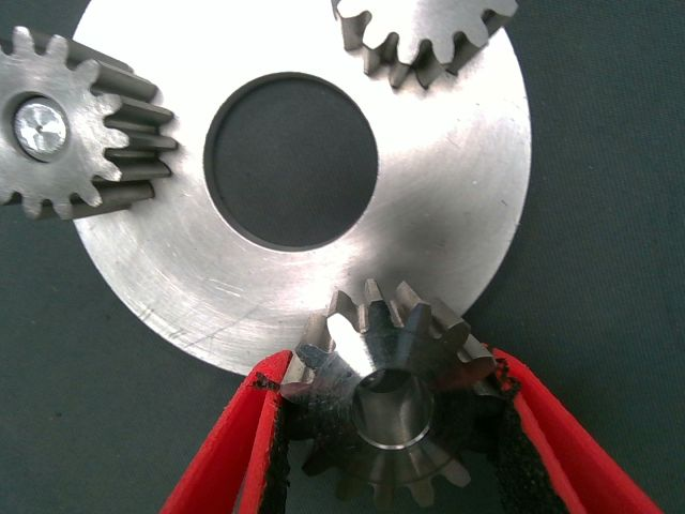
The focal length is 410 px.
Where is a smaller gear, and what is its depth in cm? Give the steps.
Location: (81, 144)
Edges: (88, 48), (88, 215)
Span in pixels = 215 - 48 = 167 px
True span ~ 3.9 cm
Distance = focal length * true span / span in pixels = 410 * 3.9 / 167 = 9.6 cm
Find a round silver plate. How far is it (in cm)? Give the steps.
Location: (229, 299)
Edges: (154, 186), (526, 186)
Span in pixels = 526 - 154 = 372 px
True span ~ 10.9 cm
Distance = focal length * true span / span in pixels = 410 * 10.9 / 372 = 12.0 cm
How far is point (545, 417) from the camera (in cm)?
7.3
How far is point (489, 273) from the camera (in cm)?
12.6
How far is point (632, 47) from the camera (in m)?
0.118
